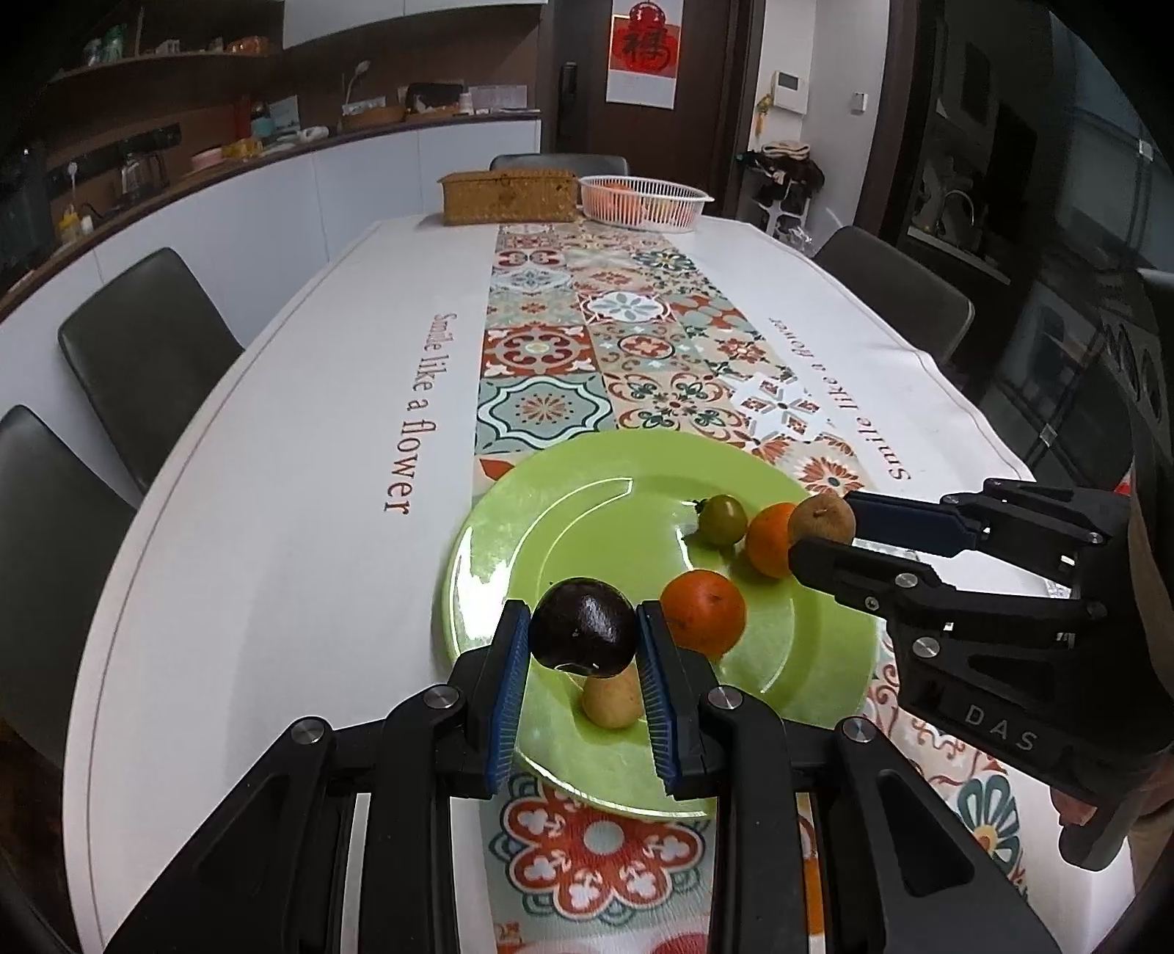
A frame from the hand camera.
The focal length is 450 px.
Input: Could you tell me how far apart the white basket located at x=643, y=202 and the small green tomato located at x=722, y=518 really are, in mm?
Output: Going straight from the white basket located at x=643, y=202 to the small green tomato located at x=722, y=518 covers 694 millimetres.
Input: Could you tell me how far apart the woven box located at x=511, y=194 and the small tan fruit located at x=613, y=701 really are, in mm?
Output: Going straight from the woven box located at x=511, y=194 to the small tan fruit located at x=613, y=701 covers 840 millimetres.
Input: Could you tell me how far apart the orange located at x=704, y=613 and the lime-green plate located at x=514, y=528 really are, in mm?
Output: Going straight from the orange located at x=704, y=613 to the lime-green plate located at x=514, y=528 covers 105 millimetres.
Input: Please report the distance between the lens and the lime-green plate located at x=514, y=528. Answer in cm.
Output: The lime-green plate located at x=514, y=528 sits 23.1 centimetres from the camera.
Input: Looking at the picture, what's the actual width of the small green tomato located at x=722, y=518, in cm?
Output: To grasp the small green tomato located at x=722, y=518, the gripper must open about 2.8 centimetres.
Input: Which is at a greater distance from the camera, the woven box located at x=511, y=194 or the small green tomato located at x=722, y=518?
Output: Ranking the woven box located at x=511, y=194 and the small green tomato located at x=722, y=518 by depth, the farther comes out as the woven box.
